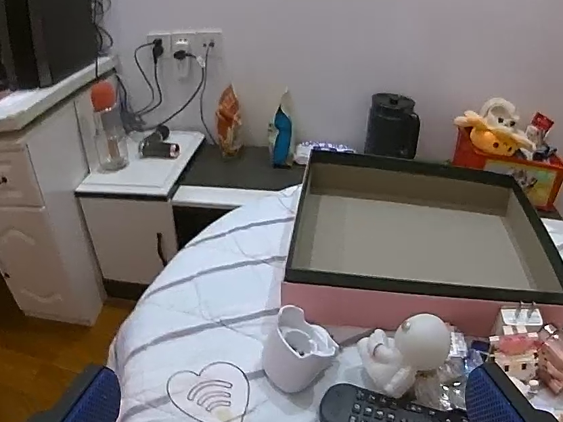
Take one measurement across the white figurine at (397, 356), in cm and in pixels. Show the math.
True size ≈ 6.9 cm
Edge pixels: (369, 375), (446, 324)
Size in the image = √((446 − 369)² + (375 − 324)²) = 92 px
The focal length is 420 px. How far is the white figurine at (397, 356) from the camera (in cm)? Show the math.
Distance from the camera = focal length × true size / size in the image = 420 × 6.9 / 92 = 31.5 cm
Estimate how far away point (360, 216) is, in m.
0.501
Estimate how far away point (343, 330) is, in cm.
36.6
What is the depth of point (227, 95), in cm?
117.8
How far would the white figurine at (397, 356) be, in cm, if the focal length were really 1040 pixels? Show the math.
Distance from the camera = focal length × true size / size in the image = 1040 × 6.9 / 92 = 78.0 cm
